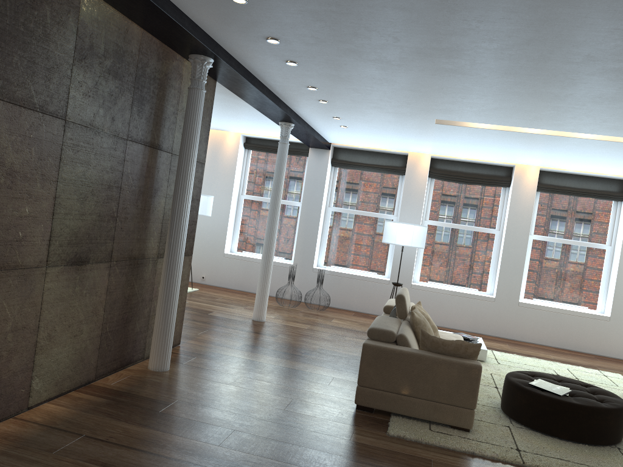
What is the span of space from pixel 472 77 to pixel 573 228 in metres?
5.87

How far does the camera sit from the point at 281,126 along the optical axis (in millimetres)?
7766

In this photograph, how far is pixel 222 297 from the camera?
9.37 meters

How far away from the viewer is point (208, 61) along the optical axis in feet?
16.1

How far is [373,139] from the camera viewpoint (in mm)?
8765

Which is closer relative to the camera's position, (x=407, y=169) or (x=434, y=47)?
(x=434, y=47)

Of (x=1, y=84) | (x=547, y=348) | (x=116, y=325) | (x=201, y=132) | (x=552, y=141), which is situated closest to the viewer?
(x=1, y=84)

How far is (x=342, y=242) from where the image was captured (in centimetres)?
1032

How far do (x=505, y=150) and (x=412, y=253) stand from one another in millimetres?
2547

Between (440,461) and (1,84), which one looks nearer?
(1,84)

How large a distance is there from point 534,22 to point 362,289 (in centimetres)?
695

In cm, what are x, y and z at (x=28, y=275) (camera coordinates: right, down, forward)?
(-185, 27, 352)

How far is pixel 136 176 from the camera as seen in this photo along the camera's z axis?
181 inches

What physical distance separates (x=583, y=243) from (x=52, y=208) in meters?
8.65

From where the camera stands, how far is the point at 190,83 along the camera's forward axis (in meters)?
4.93

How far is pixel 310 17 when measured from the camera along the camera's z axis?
12.5 feet

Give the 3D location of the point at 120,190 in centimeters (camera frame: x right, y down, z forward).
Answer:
(-155, -35, 440)

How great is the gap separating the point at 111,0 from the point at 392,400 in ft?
12.4

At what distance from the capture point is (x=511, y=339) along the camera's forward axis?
9337 mm

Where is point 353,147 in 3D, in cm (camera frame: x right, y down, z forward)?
(77, -160, 1000)

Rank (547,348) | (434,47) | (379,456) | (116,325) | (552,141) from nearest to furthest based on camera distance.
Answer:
1. (379,456)
2. (434,47)
3. (116,325)
4. (552,141)
5. (547,348)

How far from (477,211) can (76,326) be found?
755cm
